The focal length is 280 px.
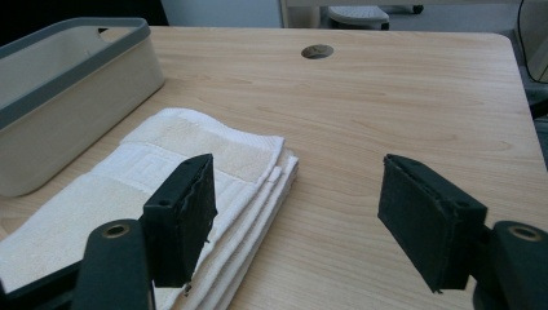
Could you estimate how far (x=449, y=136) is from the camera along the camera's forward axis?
0.26m

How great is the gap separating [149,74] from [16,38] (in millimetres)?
948

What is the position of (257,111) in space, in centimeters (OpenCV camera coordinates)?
(-1.8, -5.3, 33.6)

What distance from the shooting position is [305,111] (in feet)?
1.06

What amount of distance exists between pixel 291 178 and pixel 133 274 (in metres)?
0.18

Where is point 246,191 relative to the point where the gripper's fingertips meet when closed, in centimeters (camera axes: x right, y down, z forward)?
(-2.8, 1.8, 9.1)

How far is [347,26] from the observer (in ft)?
6.01

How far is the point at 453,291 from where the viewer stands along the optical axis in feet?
0.56

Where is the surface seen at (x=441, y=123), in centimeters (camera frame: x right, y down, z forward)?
(16.7, -3.2, 27.7)

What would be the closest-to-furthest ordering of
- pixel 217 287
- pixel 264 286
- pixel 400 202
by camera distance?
pixel 400 202 → pixel 217 287 → pixel 264 286

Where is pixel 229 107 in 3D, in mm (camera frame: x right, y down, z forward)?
(-54, -60, 351)

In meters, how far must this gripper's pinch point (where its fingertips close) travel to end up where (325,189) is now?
0.13

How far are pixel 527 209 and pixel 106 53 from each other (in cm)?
42.5

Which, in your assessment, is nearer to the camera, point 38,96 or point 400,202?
point 400,202

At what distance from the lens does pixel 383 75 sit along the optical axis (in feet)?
1.16

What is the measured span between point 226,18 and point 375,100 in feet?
4.59

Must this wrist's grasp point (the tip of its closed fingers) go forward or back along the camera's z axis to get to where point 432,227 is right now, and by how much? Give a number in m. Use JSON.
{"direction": "back", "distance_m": 0.041}

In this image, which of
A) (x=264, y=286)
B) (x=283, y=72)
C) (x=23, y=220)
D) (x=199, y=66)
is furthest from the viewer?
(x=199, y=66)

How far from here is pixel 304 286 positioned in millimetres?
185

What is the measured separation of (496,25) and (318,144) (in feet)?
6.21

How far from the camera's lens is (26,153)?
0.27 meters

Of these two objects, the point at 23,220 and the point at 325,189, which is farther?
the point at 23,220

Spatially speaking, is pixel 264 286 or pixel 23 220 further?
pixel 23 220

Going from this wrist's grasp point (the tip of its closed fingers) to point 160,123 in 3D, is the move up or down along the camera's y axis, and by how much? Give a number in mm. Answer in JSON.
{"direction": "up", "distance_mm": 38}

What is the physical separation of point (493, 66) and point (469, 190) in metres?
0.21

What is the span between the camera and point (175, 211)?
0.07 meters

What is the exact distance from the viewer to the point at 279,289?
18.6 centimetres
